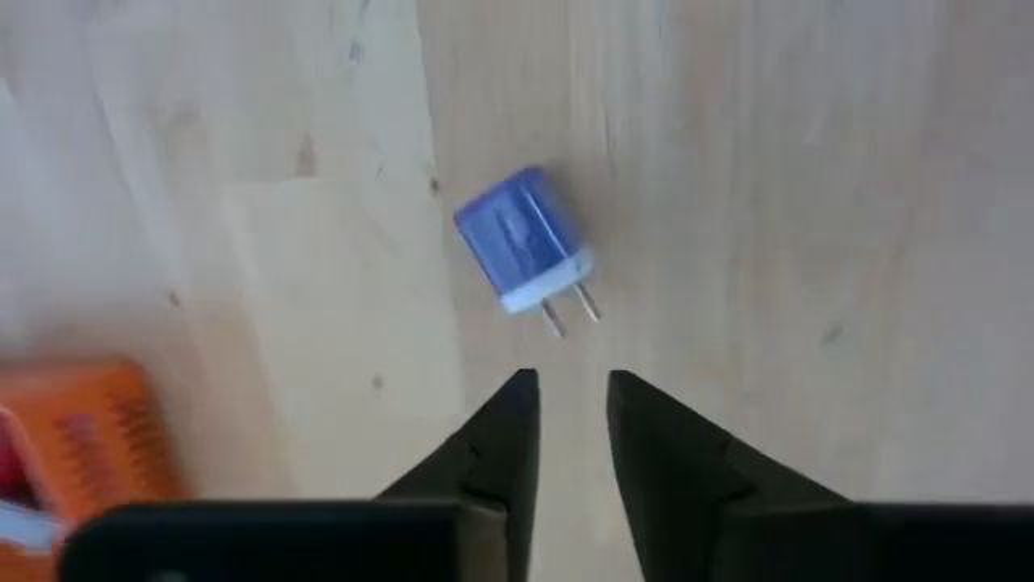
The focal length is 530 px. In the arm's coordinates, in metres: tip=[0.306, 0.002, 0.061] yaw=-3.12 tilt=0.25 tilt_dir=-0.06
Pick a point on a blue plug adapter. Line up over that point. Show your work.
Blue plug adapter: pixel (522, 243)
Going straight down, the gripper lands at: (604, 288)
Gap right in the image: about -0.022 m
Gap up in the image: about 0.019 m
Image right, in the arm's axes = (cos(yaw), sin(yaw)) = (cos(-3.12), sin(-3.12)) = (-1.000, -0.022)
Image up, in the arm's axes = (-sin(yaw), cos(yaw)) = (0.022, -1.000)
Move = gap right * image right + gap up * image up = -0.022 * (-1.000, -0.022) + 0.019 * (0.022, -1.000) = (0.022, -0.019) m
Target = tip + move = (0.306, 0.002) + (0.022, -0.019) = (0.328, -0.017) m
Length of the move = sqrt(0.022^2 + (-0.019)^2) = 0.029 m
Already lined up (within 0.02 m)? 0.029 >= 0.02, so no
